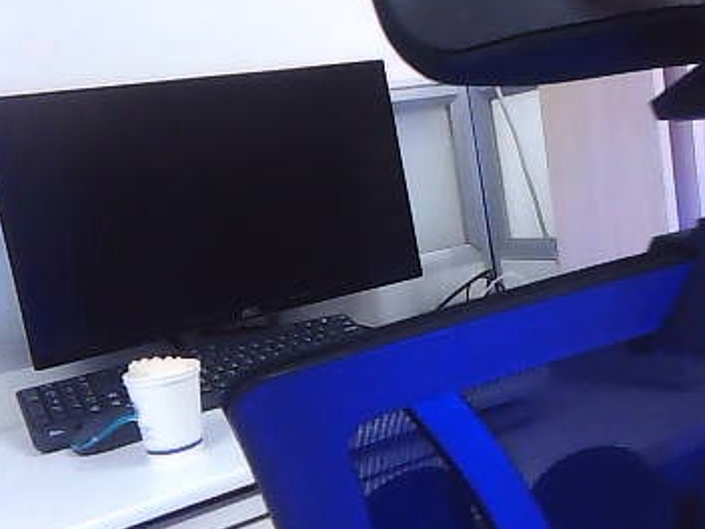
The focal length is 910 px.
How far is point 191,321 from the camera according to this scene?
3.926 feet

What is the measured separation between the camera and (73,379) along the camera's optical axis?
1.131 m

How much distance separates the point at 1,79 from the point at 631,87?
77.2 centimetres

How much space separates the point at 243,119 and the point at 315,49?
0.218 meters

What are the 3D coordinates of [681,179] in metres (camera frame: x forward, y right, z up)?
(1.027, 0.381, 0.099)

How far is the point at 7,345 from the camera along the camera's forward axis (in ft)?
3.880

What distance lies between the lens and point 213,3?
1.297 meters

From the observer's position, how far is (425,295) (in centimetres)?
145.4

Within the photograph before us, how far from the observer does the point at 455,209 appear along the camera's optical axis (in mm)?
1502

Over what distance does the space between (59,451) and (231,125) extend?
0.463 m

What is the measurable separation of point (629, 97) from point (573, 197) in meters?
0.159

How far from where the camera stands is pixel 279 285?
1248 mm

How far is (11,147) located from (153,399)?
1.272 ft

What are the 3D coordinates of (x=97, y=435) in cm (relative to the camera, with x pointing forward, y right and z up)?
(97.9, -26.6, -18.0)

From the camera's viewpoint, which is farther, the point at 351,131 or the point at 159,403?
the point at 351,131

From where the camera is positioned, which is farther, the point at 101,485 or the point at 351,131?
the point at 351,131

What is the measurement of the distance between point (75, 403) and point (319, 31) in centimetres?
64.8

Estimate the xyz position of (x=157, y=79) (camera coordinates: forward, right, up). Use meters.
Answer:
(1.264, -0.264, 0.252)

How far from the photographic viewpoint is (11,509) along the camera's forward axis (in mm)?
841

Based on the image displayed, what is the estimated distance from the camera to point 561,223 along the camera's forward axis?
1.169m
